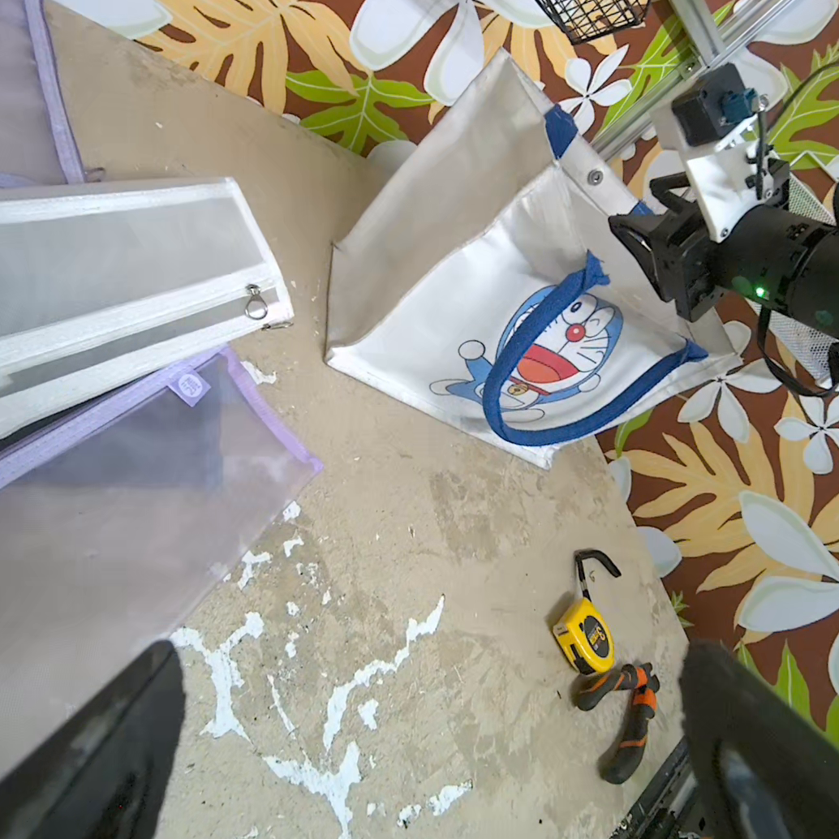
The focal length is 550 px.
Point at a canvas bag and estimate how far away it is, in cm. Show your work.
Location: (501, 319)
Edge pixels: (390, 181), (627, 418)
Size in pixels = √((627 − 390)² + (418 − 181)²) = 335 px
Real size ≈ 29.8 cm
Distance = focal length × real size ÷ size in pixels = 550 × 29.8 ÷ 335 = 48.9 cm
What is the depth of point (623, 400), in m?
0.504
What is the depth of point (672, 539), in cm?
77.8
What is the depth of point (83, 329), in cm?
29.0
